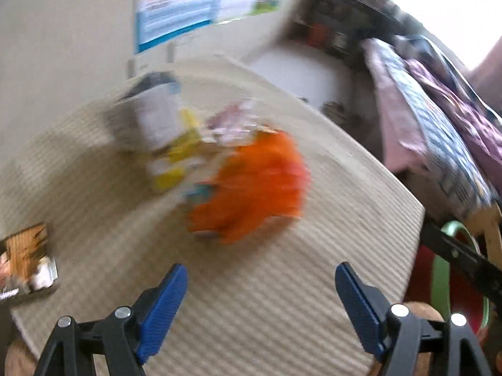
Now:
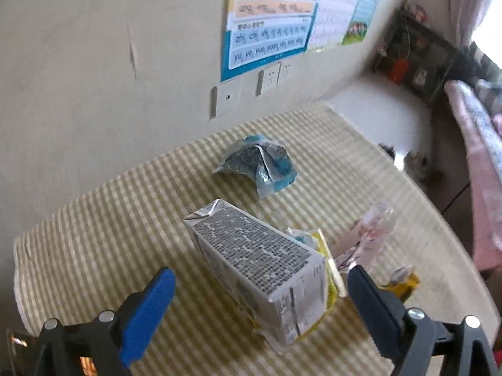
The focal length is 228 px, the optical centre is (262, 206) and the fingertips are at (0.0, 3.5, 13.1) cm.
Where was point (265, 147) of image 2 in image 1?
[154, 74]
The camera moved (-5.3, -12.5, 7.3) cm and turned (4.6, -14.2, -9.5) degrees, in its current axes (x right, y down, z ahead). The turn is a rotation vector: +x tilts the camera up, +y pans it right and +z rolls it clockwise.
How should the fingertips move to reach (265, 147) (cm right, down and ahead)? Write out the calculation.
In image 1: (154, 74)
Lens distortion: too large to triangulate
Depth ≈ 22.9 cm
Right of the camera = (x - centre x) * depth / focal length = (265 - 262) * 22.9 / 228 = 0.3 cm
Down from the camera = (y - centre y) * depth / focal length = (147 - 206) * 22.9 / 228 = -5.9 cm
Offset = (right, down, depth) - fingertips = (0.3, -5.9, 22.9) - (0.0, 3.5, 13.1) = (0.3, -9.4, 9.8) cm
Between the fingers? no
